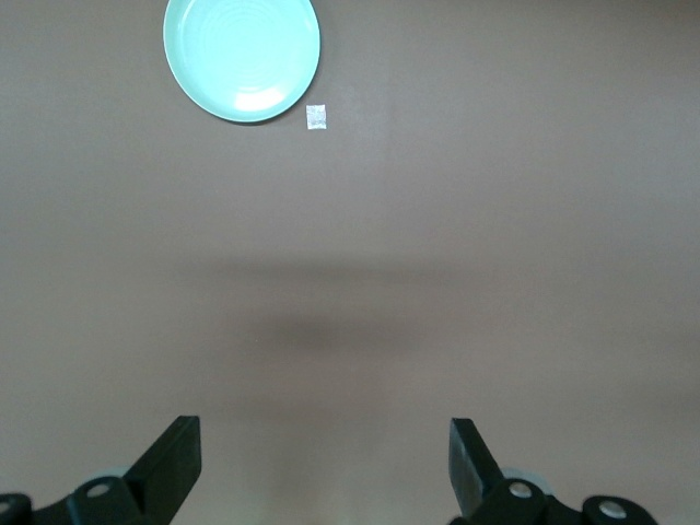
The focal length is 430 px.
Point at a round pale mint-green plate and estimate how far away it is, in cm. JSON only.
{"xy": [242, 55], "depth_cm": 51.8}
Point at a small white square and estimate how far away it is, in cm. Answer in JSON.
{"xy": [314, 112], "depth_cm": 53.5}
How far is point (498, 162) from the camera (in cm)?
55.7
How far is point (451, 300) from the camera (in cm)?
59.5
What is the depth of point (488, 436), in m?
0.644
